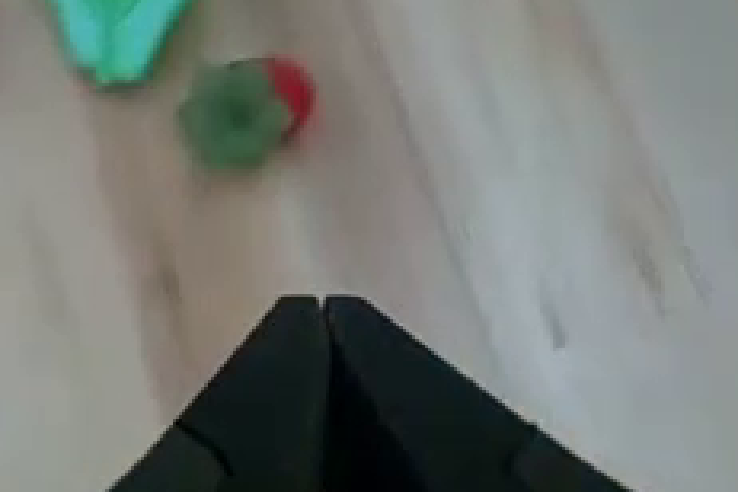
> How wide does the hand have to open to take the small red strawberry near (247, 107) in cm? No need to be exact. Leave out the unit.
3
